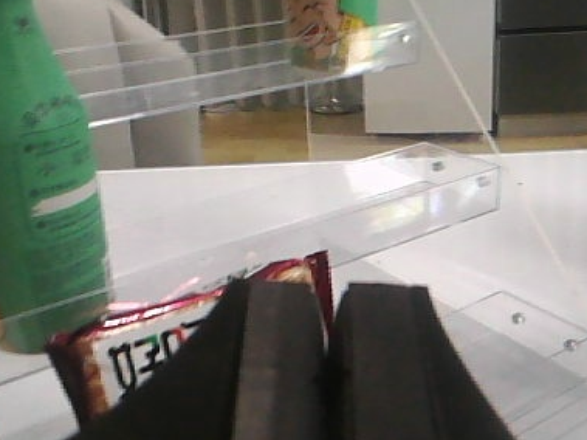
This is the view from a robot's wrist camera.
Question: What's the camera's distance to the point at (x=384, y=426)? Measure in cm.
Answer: 8.0

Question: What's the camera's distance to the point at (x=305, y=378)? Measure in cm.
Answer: 9.2

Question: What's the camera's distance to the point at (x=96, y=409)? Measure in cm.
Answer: 34.1

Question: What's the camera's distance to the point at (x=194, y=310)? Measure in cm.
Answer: 36.0

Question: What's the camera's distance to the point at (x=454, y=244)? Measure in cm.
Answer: 70.4

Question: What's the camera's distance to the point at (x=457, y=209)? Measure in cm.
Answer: 50.2

